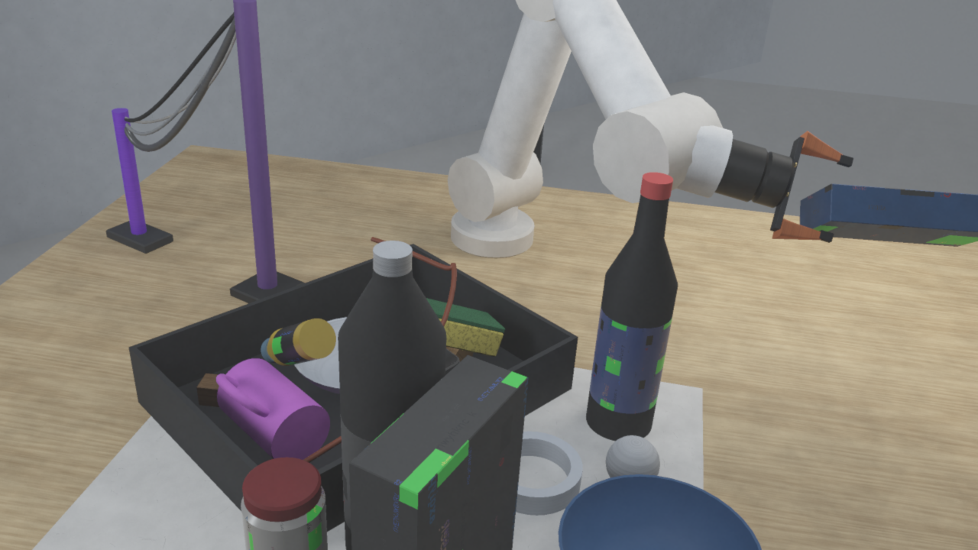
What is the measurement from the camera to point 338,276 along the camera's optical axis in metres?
1.11

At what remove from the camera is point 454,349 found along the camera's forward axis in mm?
1053

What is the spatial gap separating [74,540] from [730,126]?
4.04m

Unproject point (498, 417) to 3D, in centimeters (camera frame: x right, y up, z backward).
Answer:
(0.7, -10.9, -66.3)

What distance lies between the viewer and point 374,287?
67.3cm

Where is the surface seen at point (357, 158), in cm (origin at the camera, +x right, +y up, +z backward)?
(-56.5, 49.9, -371.9)

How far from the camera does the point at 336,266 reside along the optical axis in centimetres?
127.9

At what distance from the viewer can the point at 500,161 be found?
1.26 metres

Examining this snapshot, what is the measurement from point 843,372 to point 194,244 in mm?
940

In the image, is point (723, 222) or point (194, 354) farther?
point (723, 222)

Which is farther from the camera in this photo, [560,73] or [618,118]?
[560,73]

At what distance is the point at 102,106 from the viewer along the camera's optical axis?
292.5 centimetres

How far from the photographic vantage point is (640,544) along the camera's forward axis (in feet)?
2.72

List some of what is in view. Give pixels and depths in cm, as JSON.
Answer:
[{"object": "mug", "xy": [272, 409], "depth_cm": 87.4}, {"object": "box", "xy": [892, 215], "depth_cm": 90.6}]

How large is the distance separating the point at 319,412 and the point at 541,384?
10.05 inches

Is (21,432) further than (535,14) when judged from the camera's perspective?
No

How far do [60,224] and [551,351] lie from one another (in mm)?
2549

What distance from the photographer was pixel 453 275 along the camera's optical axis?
1.00 meters
